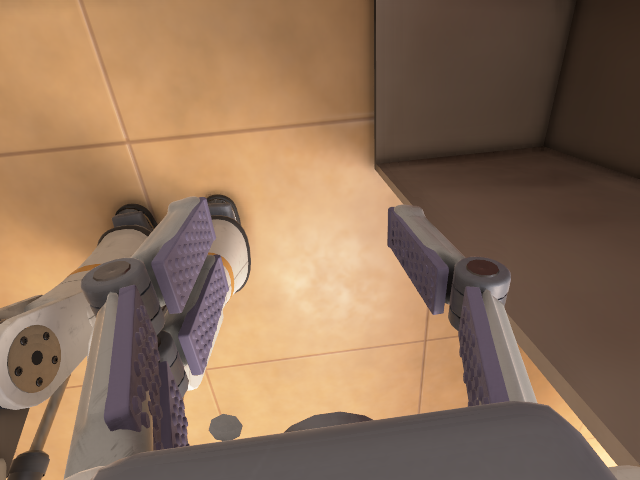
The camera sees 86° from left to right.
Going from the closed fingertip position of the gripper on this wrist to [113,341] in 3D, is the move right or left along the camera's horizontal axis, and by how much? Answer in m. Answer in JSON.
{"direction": "left", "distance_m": 0.034}

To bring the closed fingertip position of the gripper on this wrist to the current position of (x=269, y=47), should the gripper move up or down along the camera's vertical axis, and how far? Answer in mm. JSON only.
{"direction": "up", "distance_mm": 332}

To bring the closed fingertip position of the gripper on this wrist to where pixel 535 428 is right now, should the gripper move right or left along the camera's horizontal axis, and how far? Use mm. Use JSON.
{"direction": "right", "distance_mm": 18}

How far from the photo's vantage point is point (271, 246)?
0.766 m

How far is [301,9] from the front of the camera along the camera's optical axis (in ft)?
1.857

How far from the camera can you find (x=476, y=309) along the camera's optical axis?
0.279 feet

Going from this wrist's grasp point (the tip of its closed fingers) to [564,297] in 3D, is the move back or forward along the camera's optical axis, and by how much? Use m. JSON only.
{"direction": "forward", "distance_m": 0.165}

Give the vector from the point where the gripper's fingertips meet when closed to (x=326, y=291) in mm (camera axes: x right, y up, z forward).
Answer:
(21, -120, 706)

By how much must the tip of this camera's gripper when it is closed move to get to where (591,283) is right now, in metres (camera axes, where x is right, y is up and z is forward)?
(0.250, -0.034, 0.179)

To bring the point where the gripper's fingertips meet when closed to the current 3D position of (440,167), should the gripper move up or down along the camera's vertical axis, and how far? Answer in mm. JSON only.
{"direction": "up", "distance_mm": 138}

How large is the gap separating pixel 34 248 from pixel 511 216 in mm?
881

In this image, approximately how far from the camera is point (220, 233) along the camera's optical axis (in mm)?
611

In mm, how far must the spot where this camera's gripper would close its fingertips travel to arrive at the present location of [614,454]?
217

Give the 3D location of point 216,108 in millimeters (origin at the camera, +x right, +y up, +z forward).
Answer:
(-187, 238, 623)

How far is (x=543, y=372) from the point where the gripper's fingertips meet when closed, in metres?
0.222

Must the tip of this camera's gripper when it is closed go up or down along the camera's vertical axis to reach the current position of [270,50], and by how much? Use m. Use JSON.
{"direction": "up", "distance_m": 0.329}

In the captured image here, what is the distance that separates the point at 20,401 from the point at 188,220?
36.4cm

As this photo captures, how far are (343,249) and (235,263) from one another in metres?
0.284

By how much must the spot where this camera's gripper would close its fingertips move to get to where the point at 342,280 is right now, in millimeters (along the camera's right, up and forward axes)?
(59, -92, 695)

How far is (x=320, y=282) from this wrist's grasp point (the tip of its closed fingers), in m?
0.698
